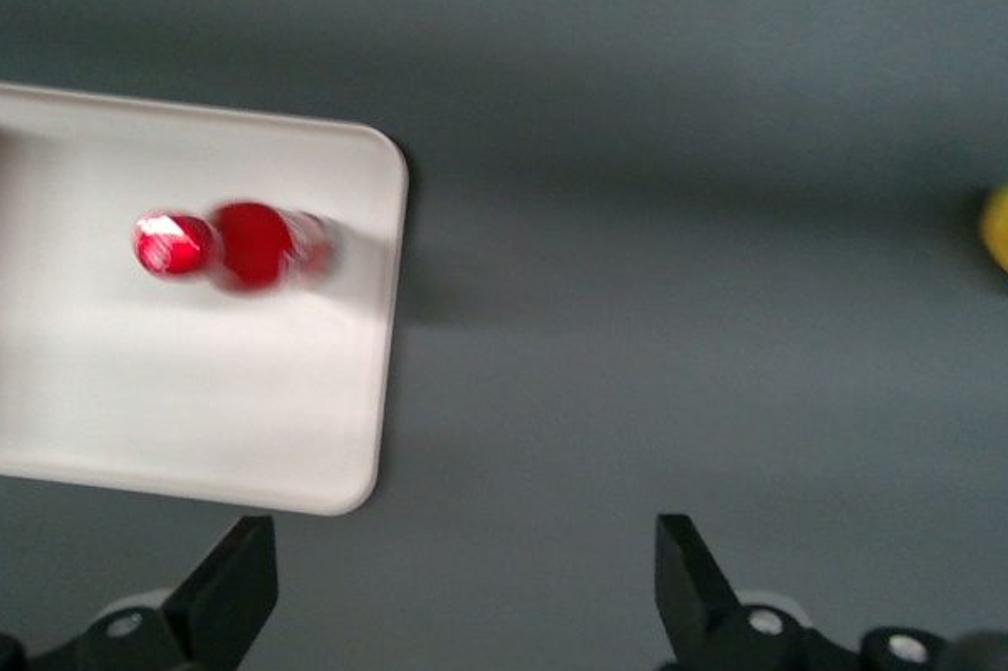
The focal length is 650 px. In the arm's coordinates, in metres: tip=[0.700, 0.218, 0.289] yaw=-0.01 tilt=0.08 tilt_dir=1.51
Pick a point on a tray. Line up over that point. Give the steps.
Tray: pixel (156, 390)
Where the gripper would land: (486, 360)
Error right in the image: about -0.231 m
Error up in the image: about -0.016 m
Image right, in the arm's axes = (cos(yaw), sin(yaw)) = (cos(-0.01), sin(-0.01)) = (1.000, -0.010)
Image up, in the arm's axes = (-sin(yaw), cos(yaw)) = (0.010, 1.000)
Move = error right * image right + error up * image up = -0.231 * (1.000, -0.010) + (-0.016) * (0.010, 1.000) = (-0.231, -0.014) m
Target = tip + move = (0.700, 0.218) + (-0.231, -0.014) = (0.469, 0.204) m
Length of the move = sqrt((-0.231)^2 + (-0.014)^2) = 0.231 m
Lined up already (within 0.02 m)? 0.231 >= 0.02, so no
